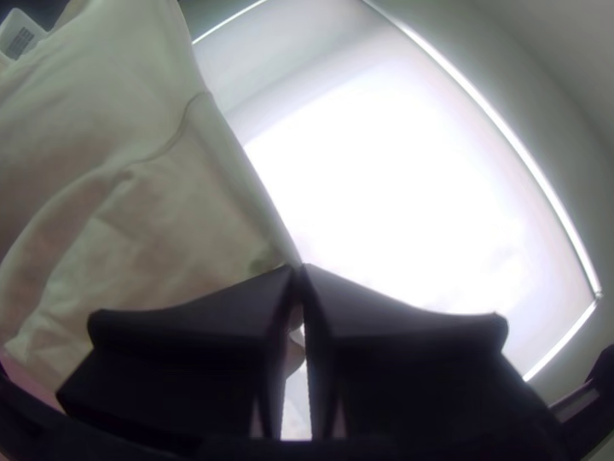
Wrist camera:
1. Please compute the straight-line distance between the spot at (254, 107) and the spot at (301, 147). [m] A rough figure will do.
Straight line: 0.25 m.
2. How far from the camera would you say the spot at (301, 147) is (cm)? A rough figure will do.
Roughly 96 cm from the viewpoint.
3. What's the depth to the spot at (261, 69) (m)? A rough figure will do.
About 1.02 m.
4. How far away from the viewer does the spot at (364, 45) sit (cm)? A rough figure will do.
It's about 95 cm away.
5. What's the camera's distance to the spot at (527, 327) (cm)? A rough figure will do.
About 72 cm from the camera.
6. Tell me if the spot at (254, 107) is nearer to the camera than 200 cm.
Yep.
